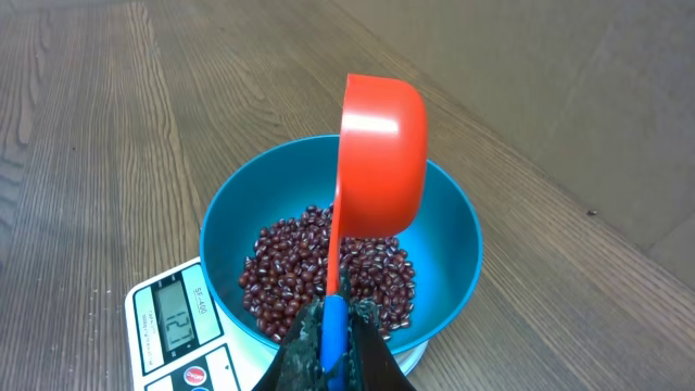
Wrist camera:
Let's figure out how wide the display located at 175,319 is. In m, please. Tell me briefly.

A grasp on the display located at 175,319 requires a jaw opening of about 0.023 m.

